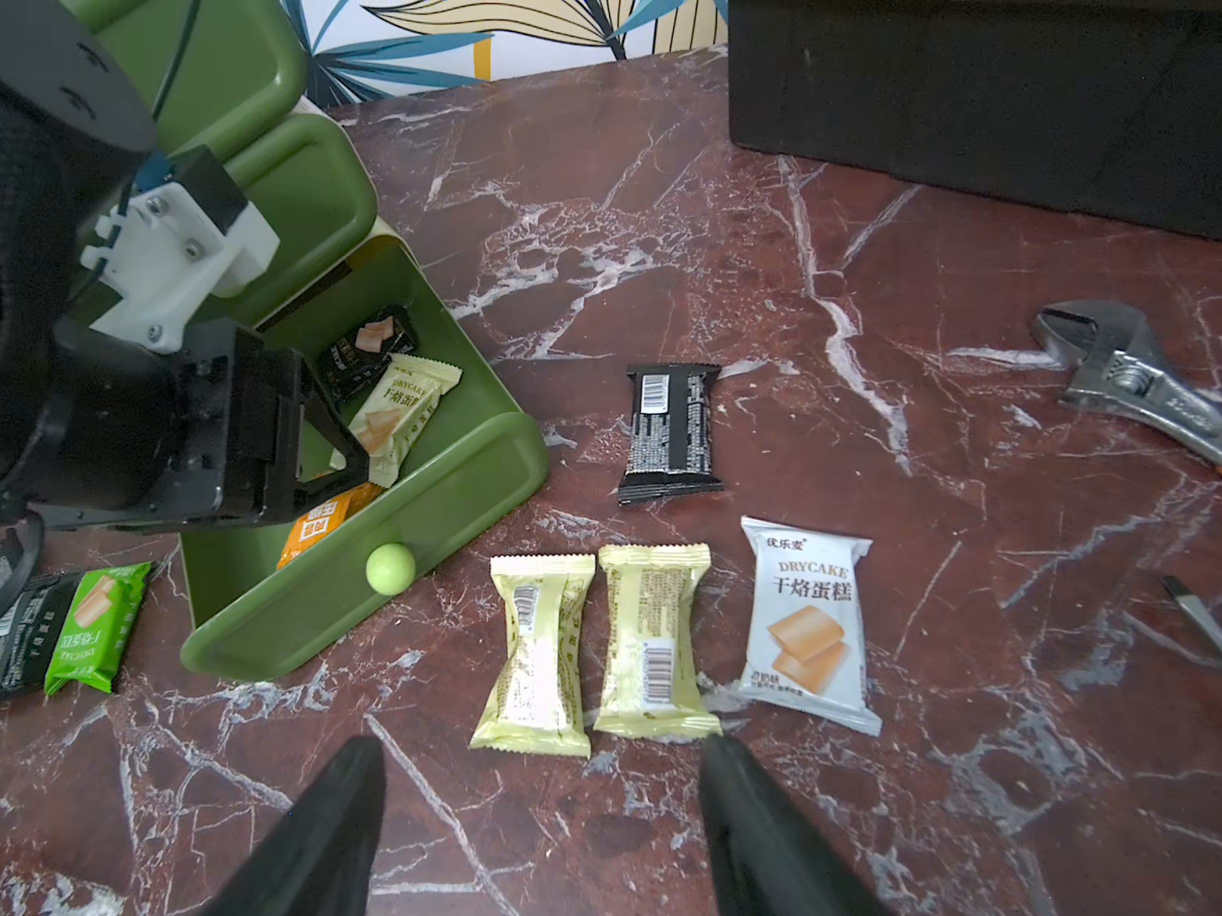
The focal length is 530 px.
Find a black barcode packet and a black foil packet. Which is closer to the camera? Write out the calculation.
Black barcode packet: at (668, 470), depth ≈ 27.7 cm
Black foil packet: at (350, 365), depth ≈ 36.6 cm
Depths: 27.7 < 36.6
Answer: black barcode packet
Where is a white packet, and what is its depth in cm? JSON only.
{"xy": [803, 665], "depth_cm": 21.8}
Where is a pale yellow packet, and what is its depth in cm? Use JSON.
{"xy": [532, 711], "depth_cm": 23.2}
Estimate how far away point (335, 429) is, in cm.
24.6
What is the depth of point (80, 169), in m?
0.106
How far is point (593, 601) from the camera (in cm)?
26.8
